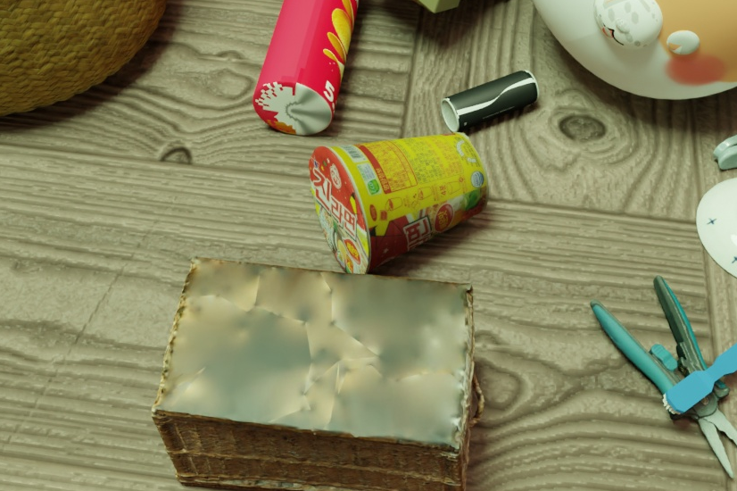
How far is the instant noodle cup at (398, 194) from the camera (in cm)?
61.4
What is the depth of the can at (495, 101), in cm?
70.3
